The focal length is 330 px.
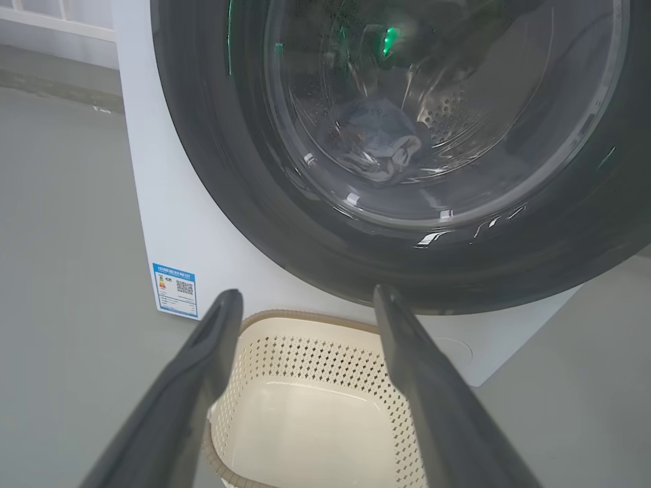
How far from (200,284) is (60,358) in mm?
235

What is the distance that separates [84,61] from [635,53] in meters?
1.488

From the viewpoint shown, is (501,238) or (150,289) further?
(150,289)

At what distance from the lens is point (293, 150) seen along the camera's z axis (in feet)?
1.208

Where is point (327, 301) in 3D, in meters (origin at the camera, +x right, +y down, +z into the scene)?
(0.004, 0.085, 0.494)

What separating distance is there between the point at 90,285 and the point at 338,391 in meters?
0.482

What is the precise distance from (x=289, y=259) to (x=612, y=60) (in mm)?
359

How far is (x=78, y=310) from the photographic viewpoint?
0.546m

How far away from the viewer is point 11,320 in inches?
19.91

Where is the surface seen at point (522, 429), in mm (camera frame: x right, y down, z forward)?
(330, 312, 560)

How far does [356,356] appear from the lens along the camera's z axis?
0.520 meters

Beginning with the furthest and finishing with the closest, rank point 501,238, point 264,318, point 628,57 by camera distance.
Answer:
point 264,318 → point 501,238 → point 628,57

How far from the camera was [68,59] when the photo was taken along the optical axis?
1115 mm

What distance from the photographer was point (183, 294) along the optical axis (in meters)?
0.529

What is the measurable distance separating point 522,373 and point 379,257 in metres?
0.480

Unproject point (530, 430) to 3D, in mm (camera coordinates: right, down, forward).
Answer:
(345, 314, 561)

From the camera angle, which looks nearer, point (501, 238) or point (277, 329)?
point (501, 238)

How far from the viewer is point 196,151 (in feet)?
1.115

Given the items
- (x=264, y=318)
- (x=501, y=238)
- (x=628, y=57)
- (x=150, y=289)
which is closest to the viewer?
(x=628, y=57)

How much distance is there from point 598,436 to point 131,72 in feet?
2.940

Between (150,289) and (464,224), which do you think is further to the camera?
(150,289)

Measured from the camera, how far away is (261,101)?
33.9 cm

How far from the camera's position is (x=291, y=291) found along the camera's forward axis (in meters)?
0.493
